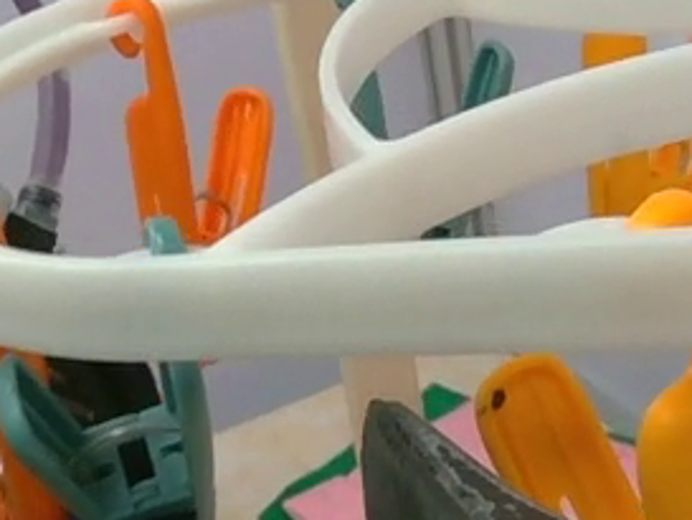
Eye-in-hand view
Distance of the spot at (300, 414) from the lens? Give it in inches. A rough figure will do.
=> 35 in
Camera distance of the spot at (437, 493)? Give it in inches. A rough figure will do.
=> 4 in
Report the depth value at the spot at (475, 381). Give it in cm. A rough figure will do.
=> 89 cm
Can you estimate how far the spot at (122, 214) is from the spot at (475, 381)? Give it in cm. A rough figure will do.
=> 31 cm
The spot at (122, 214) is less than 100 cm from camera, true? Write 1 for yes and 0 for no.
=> 1
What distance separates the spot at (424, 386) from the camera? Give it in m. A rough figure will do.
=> 0.88 m
